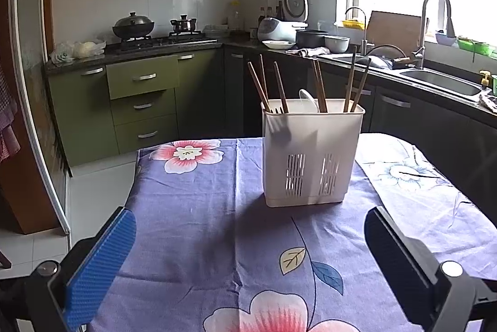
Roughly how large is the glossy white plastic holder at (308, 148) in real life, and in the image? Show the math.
True size ≈ 16.1 cm
Opposite edges: (313, 103), (313, 203)
Size in pixels = 203 − 103 = 100 px
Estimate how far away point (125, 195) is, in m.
1.622
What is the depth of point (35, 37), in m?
1.259
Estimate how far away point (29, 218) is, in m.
1.152
